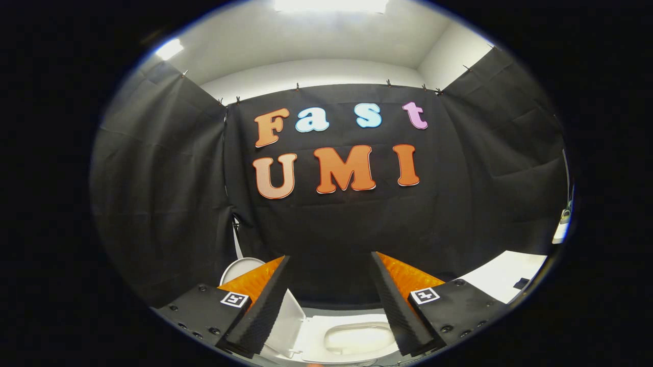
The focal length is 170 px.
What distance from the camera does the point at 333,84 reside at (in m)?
1.130

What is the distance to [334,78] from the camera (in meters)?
1.328

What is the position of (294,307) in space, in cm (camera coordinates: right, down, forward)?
(-17.0, 61.5, 56.6)

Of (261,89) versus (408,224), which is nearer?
(408,224)

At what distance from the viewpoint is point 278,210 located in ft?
3.546

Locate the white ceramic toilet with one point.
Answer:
(352, 336)

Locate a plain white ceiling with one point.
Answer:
[317, 46]

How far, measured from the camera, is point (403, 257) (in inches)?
40.14

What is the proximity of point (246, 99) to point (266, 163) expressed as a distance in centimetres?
80.1

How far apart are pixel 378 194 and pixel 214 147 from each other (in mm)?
1268

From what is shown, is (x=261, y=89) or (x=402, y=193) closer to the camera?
(x=402, y=193)

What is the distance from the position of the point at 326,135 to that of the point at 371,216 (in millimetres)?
683

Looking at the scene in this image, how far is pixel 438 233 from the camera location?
3.318 ft

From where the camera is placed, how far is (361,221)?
1042mm

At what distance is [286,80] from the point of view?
50.39 inches

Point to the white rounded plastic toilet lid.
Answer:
(245, 267)

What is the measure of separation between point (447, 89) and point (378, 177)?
52.33 inches

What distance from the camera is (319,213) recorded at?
1.055 m

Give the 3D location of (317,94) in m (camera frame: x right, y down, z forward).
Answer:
(-0.114, -0.877, 1.120)
